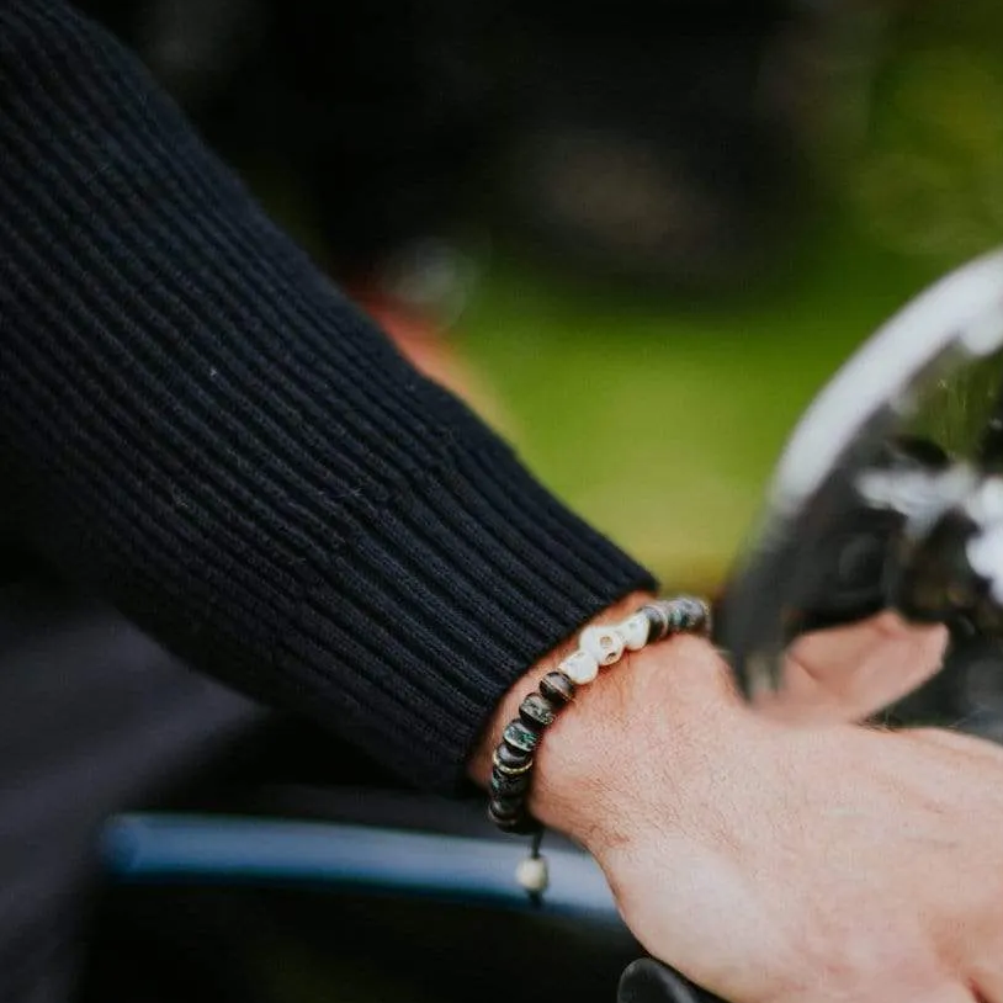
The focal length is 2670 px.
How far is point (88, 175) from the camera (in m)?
0.735
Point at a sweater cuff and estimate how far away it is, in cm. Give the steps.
Position in the image: (454, 603)
Edge pixels: (335, 721), (550, 492)
Size in the image = sqrt((550 - 335)^2 + (721 - 492)^2) = 314 px
Actual size: about 8.1 cm
Depth = focal length * actual size / size in the image = 2670 * 8.1 / 314 = 68.9 cm
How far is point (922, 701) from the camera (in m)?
0.662
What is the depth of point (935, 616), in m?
0.670
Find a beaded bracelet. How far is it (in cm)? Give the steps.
Position in the image: (558, 699)
Edge pixels: (495, 824), (658, 599)
Size in the image = sqrt((658 - 495)^2 + (824 - 599)^2) = 278 px
Actual size: about 6.9 cm
Depth = focal length * actual size / size in the image = 2670 * 6.9 / 278 = 66.3 cm
